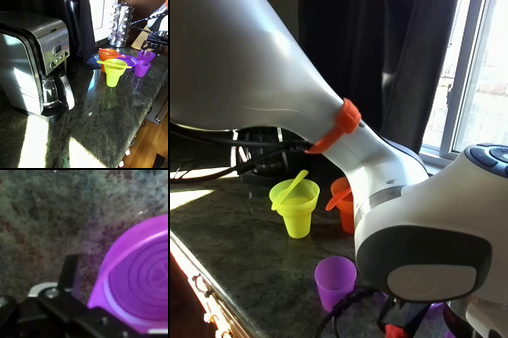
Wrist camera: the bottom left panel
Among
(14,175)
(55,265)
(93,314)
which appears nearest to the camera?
(93,314)

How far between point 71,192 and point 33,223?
0.107ft

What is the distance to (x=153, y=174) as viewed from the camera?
0.572 ft

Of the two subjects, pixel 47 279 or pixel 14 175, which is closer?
pixel 14 175

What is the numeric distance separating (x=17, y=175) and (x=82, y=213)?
4.6cm

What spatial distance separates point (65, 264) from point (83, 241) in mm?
55

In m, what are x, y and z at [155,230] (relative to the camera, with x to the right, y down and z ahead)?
(0.041, -0.013, 0.163)

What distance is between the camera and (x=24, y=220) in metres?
0.188

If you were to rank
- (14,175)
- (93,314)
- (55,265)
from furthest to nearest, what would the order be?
(55,265) → (14,175) → (93,314)

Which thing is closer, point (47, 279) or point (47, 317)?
point (47, 317)

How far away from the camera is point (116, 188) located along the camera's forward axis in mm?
179

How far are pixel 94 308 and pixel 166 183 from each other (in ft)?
0.363

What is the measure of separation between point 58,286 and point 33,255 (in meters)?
0.080

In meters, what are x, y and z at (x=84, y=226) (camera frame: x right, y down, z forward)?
(0.001, -0.018, 0.191)

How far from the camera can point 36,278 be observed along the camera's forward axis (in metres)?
0.210

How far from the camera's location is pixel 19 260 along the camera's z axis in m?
0.203

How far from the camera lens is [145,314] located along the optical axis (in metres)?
0.225

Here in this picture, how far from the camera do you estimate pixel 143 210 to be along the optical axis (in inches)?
7.32

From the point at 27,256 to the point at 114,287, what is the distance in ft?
0.213

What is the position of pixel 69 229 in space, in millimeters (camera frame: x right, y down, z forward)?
(-9, -16, 192)

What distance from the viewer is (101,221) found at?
0.189 meters

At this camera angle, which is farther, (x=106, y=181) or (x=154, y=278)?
(x=154, y=278)

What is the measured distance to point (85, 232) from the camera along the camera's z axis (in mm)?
193
